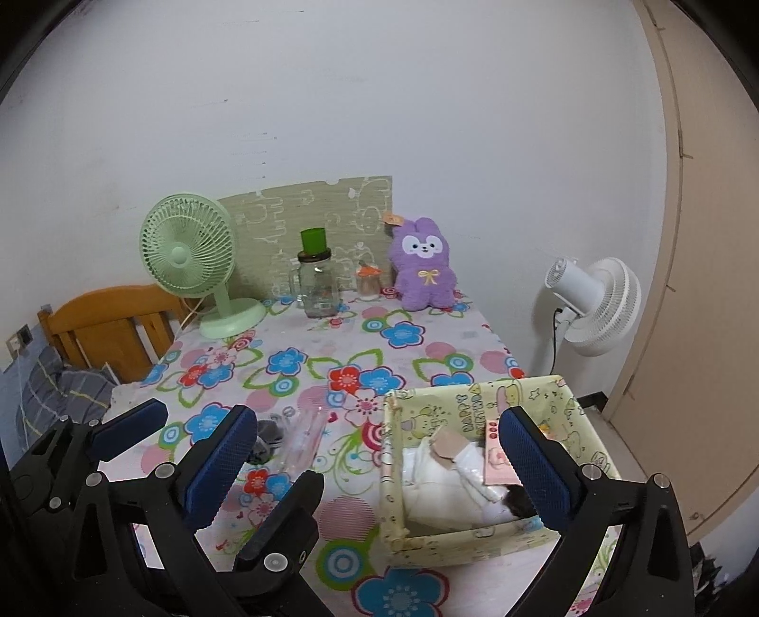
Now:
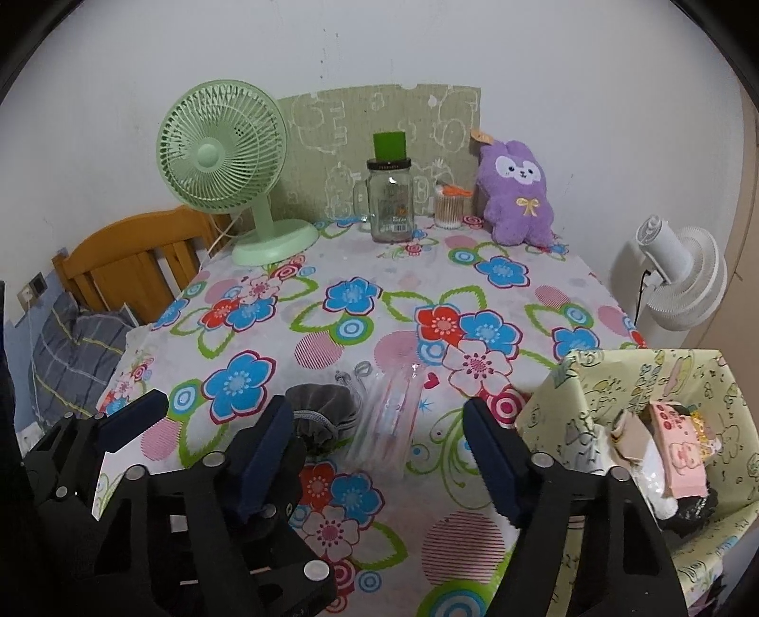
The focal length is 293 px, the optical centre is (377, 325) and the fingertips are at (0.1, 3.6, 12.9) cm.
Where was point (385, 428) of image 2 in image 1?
[297, 446]
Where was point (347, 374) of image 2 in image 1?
[278, 415]
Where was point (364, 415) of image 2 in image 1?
[287, 439]
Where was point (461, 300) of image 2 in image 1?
[364, 360]
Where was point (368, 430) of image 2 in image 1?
[288, 447]
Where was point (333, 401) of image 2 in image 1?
[265, 429]
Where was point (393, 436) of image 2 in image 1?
[302, 450]
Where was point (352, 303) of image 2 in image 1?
[285, 368]
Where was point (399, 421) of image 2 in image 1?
[306, 441]
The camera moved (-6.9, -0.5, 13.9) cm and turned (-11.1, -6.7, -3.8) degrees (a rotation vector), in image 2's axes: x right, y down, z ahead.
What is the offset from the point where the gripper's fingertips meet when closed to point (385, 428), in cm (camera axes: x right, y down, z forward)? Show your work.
Same point in image 1: (297, 446)
Lens distortion: too large to triangulate
Depth by eye ≈ 20.6 cm
Right of the camera ≈ 0.6 cm
Down from the camera ≈ 7.5 cm
From the fingertips = (right, down, depth) − fingertips = (0.6, 7.5, 20.6) − (0.1, 3.6, 12.9) = (0.5, 3.9, 7.7) cm
Would closing now pinch that exact spot? no
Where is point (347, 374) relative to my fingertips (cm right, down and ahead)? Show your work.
Same point in image 1: (278, 415)
Lens distortion: too large to triangulate
Depth by eye ≈ 27.1 cm
Right of the camera = (x − centre x) × depth ÷ focal length = (347 − 377) × 27.1 ÷ 293 = -2.8 cm
Down from the camera = (y − centre y) × depth ÷ focal length = (374 − 325) × 27.1 ÷ 293 = 4.5 cm
From the fingertips = (right, down, depth) − fingertips = (-2.8, 4.5, 27.1) − (0.1, 3.6, 12.9) = (-2.9, 0.9, 14.2) cm
Would closing now pinch that exact spot? no
